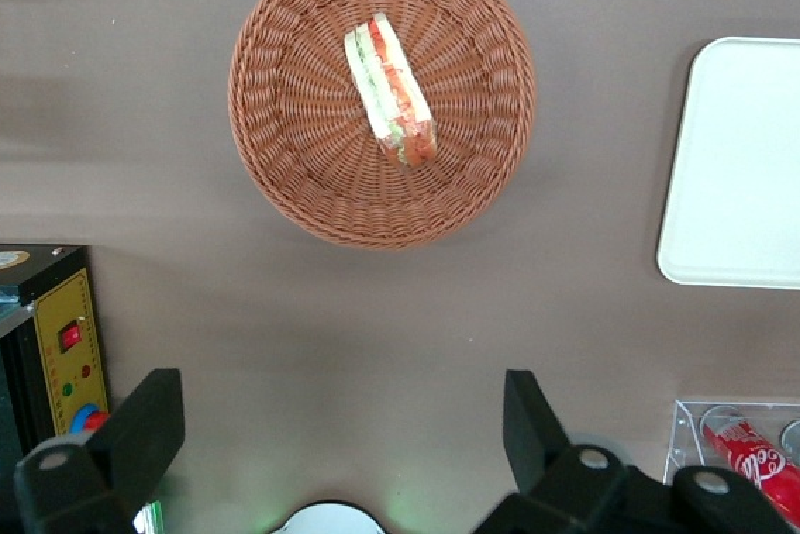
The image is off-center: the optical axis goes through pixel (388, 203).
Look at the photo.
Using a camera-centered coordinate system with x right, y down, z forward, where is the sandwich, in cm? [0.1, -9.7, 47.0]
